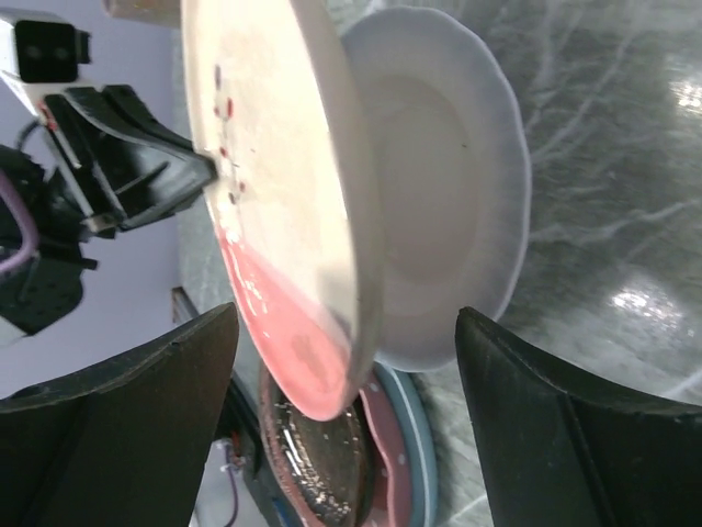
* **the plate at (276, 112) distance to camera:** 15 centimetres
* **the plate at (276, 112) side relative to gripper (left/right):** Left
